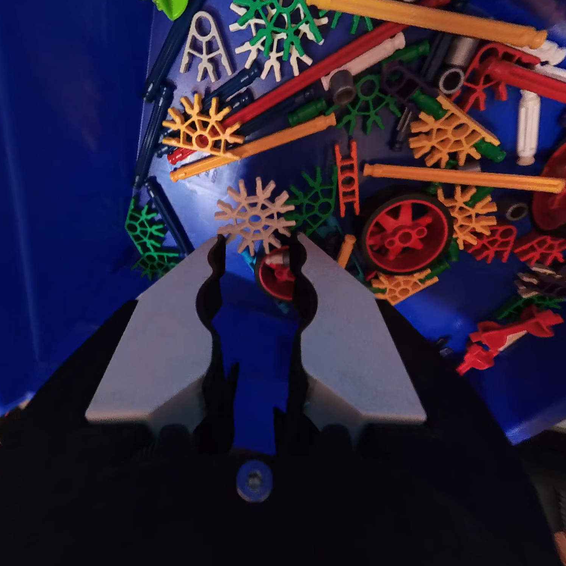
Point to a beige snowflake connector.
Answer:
(254, 218)

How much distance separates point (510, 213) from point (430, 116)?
0.070 meters

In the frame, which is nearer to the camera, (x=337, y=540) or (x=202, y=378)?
(x=337, y=540)

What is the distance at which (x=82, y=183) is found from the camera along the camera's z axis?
0.116 metres

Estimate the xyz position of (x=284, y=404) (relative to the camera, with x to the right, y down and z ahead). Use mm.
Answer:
(0, 69, 178)

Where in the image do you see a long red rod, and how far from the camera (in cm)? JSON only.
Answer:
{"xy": [318, 71], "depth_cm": 12.3}

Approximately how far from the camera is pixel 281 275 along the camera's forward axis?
0.172 metres

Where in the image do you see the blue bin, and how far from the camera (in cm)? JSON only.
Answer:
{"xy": [23, 125], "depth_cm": 8.0}

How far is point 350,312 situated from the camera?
9.1cm

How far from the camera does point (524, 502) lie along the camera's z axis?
0.056 meters

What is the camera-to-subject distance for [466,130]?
134mm

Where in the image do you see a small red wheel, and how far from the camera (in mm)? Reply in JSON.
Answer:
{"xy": [273, 273], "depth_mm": 178}

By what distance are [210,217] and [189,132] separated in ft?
0.162

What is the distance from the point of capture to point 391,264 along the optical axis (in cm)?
16.7

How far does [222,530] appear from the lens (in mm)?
45

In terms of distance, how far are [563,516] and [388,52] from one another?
0.416 metres

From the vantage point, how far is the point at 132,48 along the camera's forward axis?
111 mm

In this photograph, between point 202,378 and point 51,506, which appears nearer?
point 51,506

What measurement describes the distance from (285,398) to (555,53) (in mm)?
193

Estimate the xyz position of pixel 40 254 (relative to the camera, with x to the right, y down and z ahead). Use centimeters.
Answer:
(-9.4, -1.1, 10.9)

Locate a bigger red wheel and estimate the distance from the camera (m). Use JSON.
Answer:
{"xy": [403, 238], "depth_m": 0.160}
